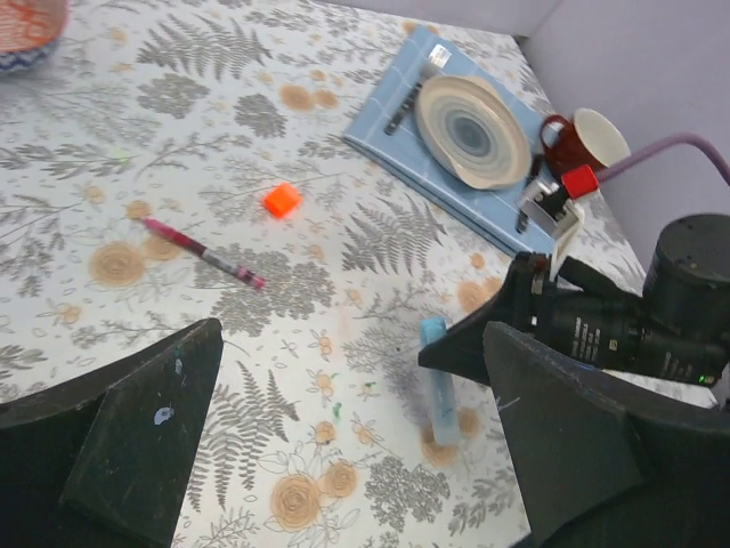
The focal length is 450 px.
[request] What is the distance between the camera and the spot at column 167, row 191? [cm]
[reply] Approximately 41 centimetres.
